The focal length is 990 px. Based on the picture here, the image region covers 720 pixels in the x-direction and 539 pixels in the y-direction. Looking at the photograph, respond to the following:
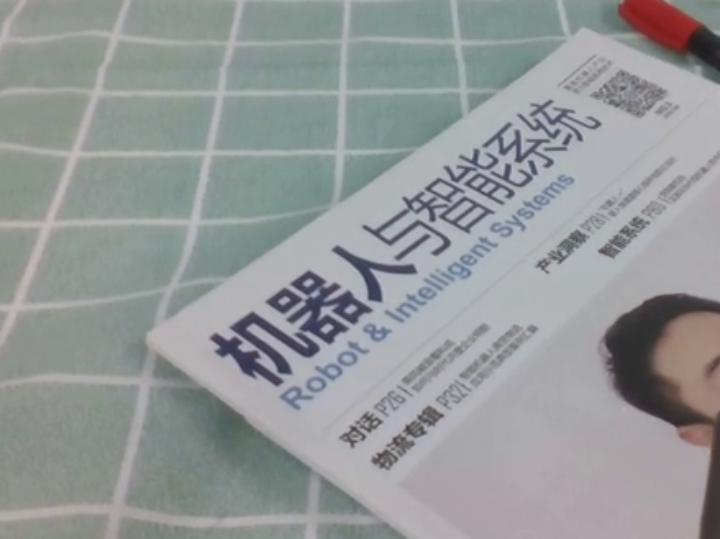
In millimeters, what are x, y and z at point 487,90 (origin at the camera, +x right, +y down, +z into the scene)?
(46, -65, 357)

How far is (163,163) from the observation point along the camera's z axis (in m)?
0.329

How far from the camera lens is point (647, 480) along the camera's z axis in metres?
0.222

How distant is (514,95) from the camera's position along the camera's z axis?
34.9 cm

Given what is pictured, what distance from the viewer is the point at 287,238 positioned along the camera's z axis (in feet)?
0.978

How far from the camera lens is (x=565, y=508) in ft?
0.712

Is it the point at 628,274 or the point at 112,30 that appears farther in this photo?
the point at 112,30

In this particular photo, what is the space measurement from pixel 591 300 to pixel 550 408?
42 millimetres

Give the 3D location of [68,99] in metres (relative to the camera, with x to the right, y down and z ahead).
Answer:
(-0.103, -0.060, 0.360)

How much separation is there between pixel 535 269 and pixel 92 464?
12.7cm

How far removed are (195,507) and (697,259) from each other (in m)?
0.154

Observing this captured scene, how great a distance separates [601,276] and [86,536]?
149 mm

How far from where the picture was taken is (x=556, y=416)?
23.6cm

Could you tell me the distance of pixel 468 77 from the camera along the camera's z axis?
0.366 metres

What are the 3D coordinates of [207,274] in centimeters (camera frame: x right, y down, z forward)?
(-4.3, 0.1, 28.6)

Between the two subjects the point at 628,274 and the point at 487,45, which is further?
the point at 487,45

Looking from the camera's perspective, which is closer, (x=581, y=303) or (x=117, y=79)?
(x=581, y=303)

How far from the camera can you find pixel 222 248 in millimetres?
295

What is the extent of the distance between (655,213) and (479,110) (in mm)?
75

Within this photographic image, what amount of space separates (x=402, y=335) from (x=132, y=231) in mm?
95

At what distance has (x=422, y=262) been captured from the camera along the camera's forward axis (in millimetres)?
280
